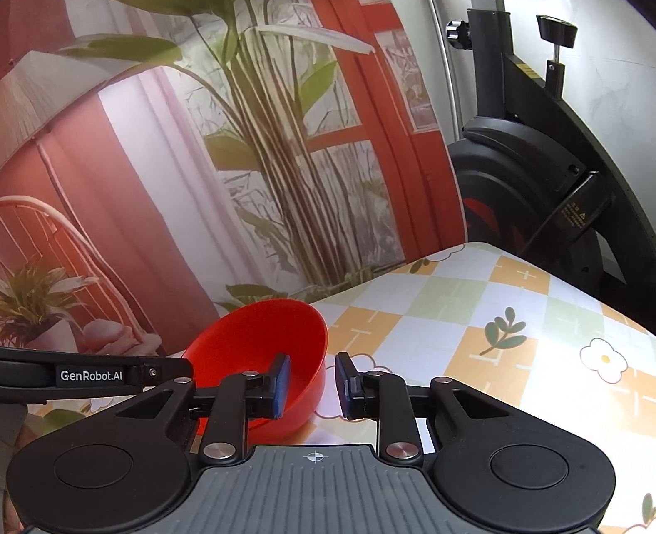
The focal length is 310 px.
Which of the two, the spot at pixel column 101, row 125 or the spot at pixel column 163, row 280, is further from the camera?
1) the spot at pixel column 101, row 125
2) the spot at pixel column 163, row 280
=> 2)
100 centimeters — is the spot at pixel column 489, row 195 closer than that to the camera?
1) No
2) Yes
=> 2)
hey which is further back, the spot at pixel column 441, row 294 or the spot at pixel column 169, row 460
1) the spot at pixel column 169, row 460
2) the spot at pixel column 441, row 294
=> 2)
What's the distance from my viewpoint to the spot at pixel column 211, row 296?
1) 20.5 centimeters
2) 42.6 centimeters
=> 2)
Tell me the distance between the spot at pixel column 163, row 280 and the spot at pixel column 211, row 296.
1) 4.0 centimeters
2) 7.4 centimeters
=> 2)
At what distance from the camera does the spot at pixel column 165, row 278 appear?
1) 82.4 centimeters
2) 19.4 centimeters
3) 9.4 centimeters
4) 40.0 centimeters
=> 4)
